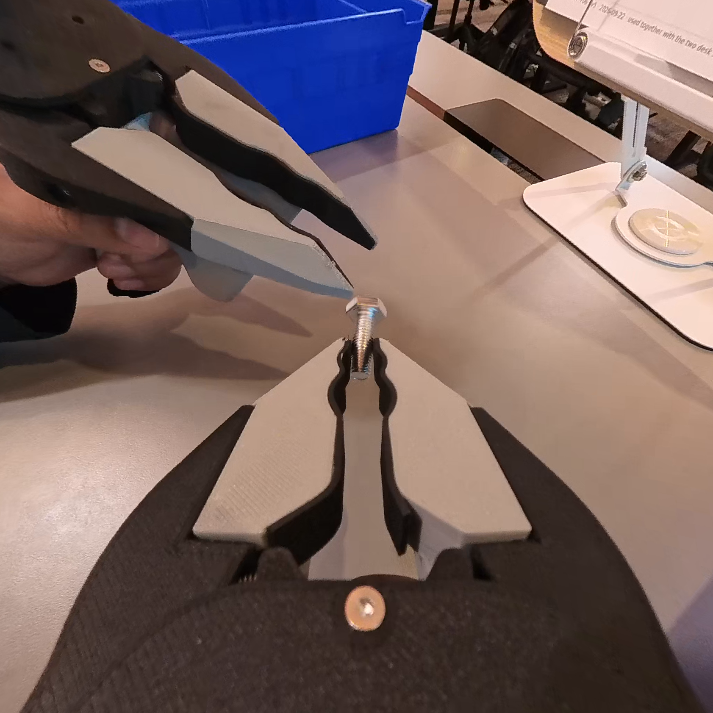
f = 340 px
<question>Give the 3D distance separating the silver hex bolt near (x=361, y=327) and the spot at (x=455, y=137). Roughly is fine.</question>
<answer>~0.38 meters</answer>
<question>Compute the depth of the silver hex bolt near (x=361, y=327) in camera coordinates. Roughly is fine.</question>
<answer>~0.15 meters</answer>
<question>Which has the lower depth value, the spot at (x=447, y=553) or the spot at (x=93, y=226)?</question>
<answer>The spot at (x=447, y=553)</answer>
<question>From where this photo was taken, how far away is the spot at (x=508, y=102)? Roughly is fine.</question>
<answer>~0.48 meters</answer>
<question>how far away is the spot at (x=508, y=102) from the spot at (x=411, y=488)
Roughly is fine.</question>
<answer>~0.58 meters</answer>
<question>I need to know if the spot at (x=411, y=488) is closer than 0.029 meters to the camera.</question>
<answer>No</answer>
<question>Which sits in front relative to the camera, the spot at (x=90, y=296) or the spot at (x=455, y=137)?</question>
<answer>The spot at (x=90, y=296)</answer>
